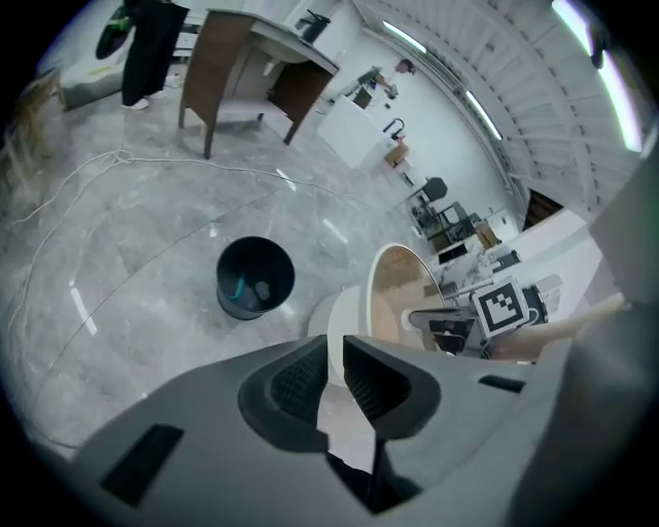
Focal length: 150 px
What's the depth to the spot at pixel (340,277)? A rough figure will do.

90 cm

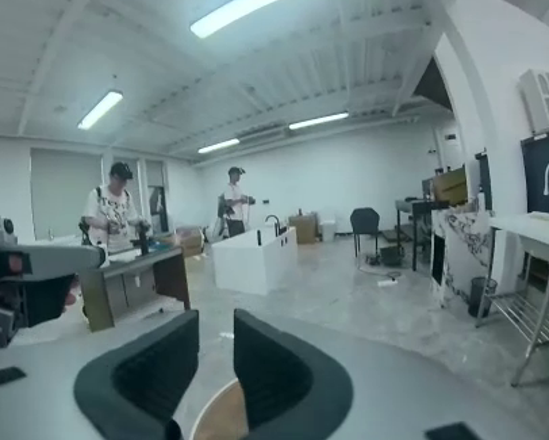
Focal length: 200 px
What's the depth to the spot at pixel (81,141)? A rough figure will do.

271 cm

